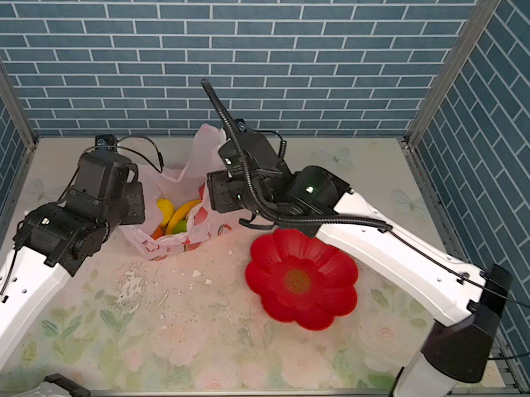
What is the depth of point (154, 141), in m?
0.641
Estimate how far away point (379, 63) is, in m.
1.071
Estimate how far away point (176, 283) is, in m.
0.937
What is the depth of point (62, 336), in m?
0.857
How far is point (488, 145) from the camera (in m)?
0.945
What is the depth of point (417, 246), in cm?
46.4
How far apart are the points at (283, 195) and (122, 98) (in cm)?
77.9
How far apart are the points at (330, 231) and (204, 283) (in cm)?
51.3
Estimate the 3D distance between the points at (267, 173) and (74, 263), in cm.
26.8
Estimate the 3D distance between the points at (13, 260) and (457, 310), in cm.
48.7
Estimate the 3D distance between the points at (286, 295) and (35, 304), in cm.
62.0
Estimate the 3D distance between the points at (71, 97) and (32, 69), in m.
0.127
